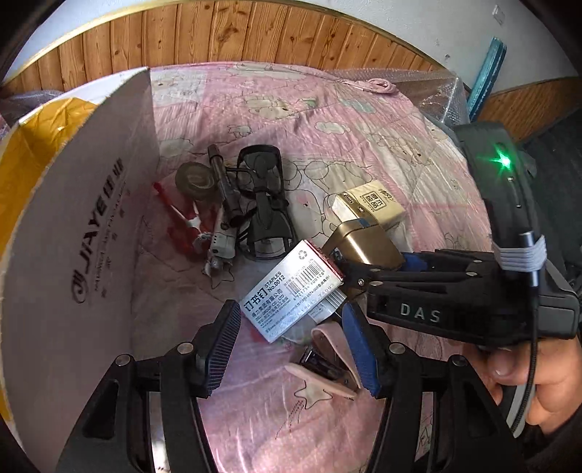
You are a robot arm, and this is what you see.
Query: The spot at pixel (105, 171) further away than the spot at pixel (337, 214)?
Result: Nope.
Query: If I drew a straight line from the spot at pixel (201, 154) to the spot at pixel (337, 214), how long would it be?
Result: 179 mm.
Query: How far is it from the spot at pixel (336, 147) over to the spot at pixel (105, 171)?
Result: 302 mm.
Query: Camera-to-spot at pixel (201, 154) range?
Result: 244 mm.
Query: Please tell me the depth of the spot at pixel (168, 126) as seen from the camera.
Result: 265 mm.
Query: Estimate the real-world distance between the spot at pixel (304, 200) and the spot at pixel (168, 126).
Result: 241 mm.
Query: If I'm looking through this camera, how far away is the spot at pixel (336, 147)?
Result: 313 mm.
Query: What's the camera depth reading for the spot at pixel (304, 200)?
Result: 238 mm.
